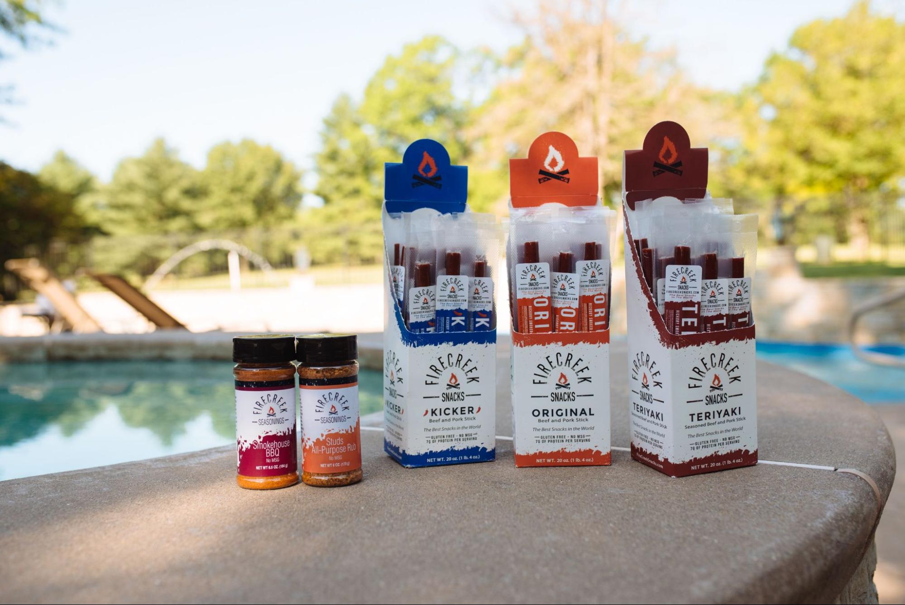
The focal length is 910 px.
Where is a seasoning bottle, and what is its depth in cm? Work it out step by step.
Pixel: (265, 410)
Edge pixels: (263, 334), (267, 488)
Span in pixels = sqrt((267 - 263)^2 + (488 - 334)^2) = 154 px
Physical span: about 12.8 cm
Distance = focal length * physical span / span in pixels = 910 * 12.8 / 154 = 75.6 cm
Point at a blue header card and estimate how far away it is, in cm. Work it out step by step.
Pixel: (425, 180)
Edge pixels: (385, 179), (467, 181)
Span in pixels = sqrt((467 - 385)^2 + (181 - 179)^2) = 82 px
Physical span: about 7.9 cm
Distance = focal length * physical span / span in pixels = 910 * 7.9 / 82 = 87.7 cm
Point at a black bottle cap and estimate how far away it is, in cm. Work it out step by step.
Pixel: (263, 349)
Edge pixels: (232, 350), (294, 348)
Span in pixels = sqrt((294 - 232)^2 + (350 - 348)^2) = 62 px
Physical span: about 5.1 cm
Distance = focal length * physical span / span in pixels = 910 * 5.1 / 62 = 74.9 cm
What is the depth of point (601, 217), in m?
0.835
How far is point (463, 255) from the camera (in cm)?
84.8
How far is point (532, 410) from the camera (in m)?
0.828
